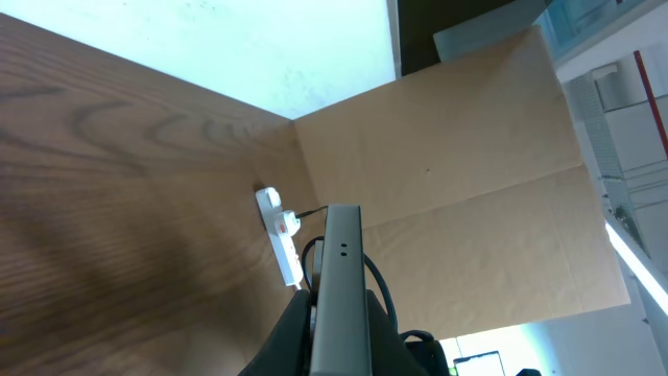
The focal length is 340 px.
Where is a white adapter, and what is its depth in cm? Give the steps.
Pixel: (282, 222)
Edges: (269, 187), (301, 278)
Apparent size = √((301 − 269)² + (278 − 187)²) = 96 px
Real size ≈ 20.5 cm
Depth = focal length × real size / apparent size = 340 × 20.5 / 96 = 72.6 cm
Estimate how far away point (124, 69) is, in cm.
44.2
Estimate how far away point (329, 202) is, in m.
1.11
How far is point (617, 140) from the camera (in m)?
2.81
